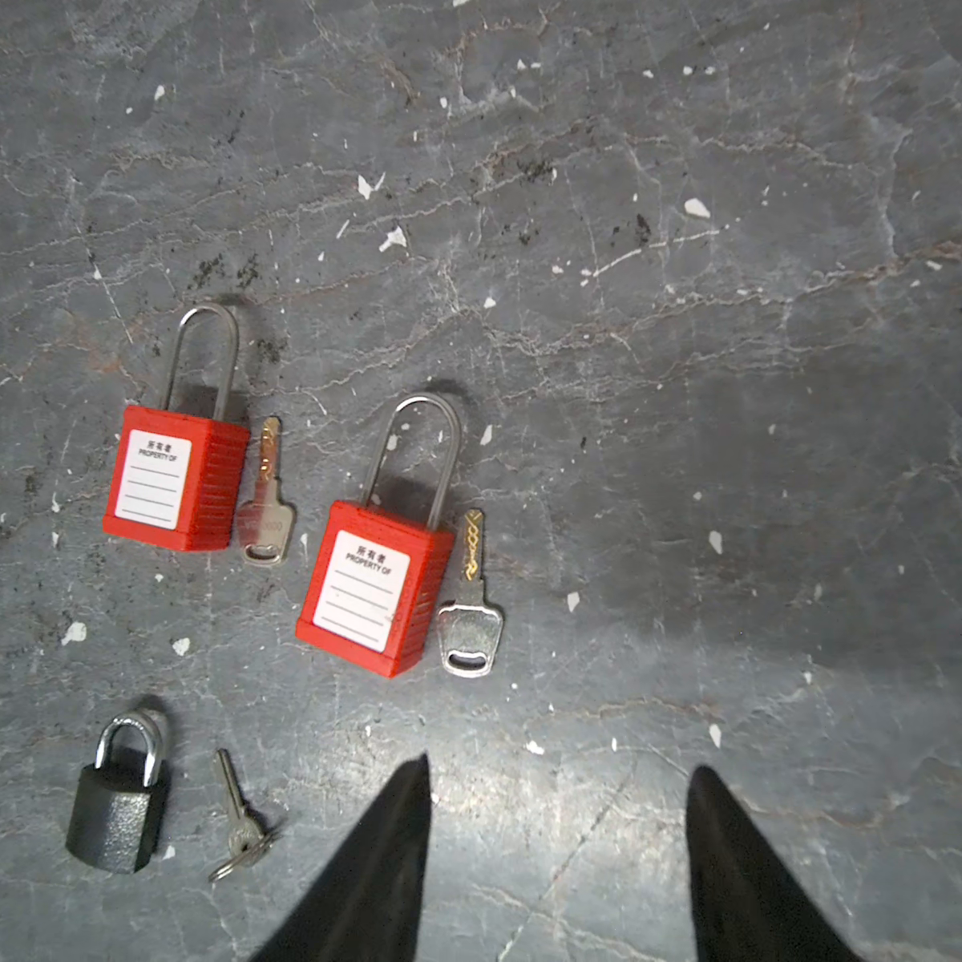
A caption banner slides in from one edge of the photo. From which edge, top or bottom, must it come to cover the black padlock seen at (115, 815) before the red padlocks seen at (175, 478)?

bottom

If a scanner read this picture from top to bottom, which of the red padlocks seen at (175, 478) or the black padlock seen at (115, 815) would get scanned last?

the black padlock

